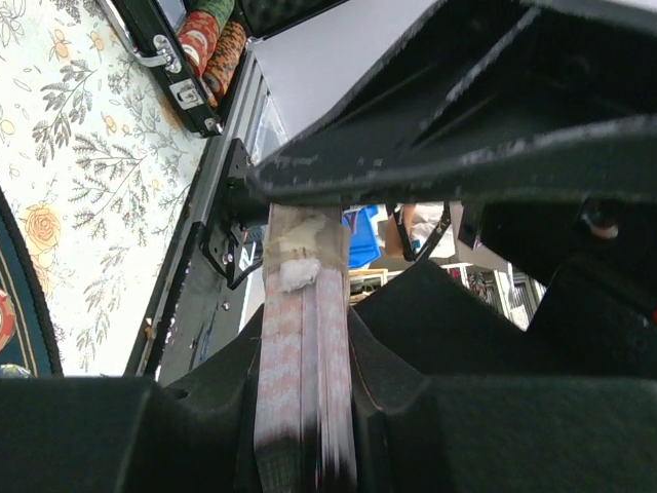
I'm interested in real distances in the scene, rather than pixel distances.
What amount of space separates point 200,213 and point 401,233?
1218 millimetres

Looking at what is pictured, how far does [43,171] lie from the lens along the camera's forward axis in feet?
0.946

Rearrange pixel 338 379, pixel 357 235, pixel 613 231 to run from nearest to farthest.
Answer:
pixel 338 379 < pixel 613 231 < pixel 357 235

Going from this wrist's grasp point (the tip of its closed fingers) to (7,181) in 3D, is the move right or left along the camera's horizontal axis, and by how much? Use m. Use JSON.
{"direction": "left", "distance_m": 0.189}

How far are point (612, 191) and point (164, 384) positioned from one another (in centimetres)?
37.4

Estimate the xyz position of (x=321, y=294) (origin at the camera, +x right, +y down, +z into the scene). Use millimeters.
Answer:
(-1, 10, 94)

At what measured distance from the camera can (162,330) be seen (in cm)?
38.7

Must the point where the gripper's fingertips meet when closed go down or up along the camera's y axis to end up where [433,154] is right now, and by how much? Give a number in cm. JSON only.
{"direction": "up", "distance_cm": 4.1}

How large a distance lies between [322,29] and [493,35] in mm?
657

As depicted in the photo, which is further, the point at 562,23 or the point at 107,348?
the point at 107,348

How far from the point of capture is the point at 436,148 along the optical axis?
10.0 cm

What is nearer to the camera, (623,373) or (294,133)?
(623,373)

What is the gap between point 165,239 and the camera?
414 mm

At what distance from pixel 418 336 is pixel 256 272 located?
445mm

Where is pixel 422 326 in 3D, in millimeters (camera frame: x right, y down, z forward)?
(38, 32, 180)

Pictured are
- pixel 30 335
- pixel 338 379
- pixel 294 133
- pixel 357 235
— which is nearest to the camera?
pixel 338 379

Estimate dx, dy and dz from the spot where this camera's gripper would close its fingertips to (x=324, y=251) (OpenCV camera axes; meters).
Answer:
(0.006, -0.019, -0.047)

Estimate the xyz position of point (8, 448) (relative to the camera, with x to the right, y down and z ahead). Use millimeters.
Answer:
(-22, 14, 29)

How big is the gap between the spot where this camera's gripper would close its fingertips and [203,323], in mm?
333

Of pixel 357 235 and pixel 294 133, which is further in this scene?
pixel 357 235

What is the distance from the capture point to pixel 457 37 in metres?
0.119

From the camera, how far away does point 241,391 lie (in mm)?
77

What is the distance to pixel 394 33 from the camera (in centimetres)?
70.6

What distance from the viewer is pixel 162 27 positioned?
0.387m

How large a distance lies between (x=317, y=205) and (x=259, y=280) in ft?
1.683

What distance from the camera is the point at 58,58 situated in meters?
0.316

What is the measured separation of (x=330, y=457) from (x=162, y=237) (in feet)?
1.223
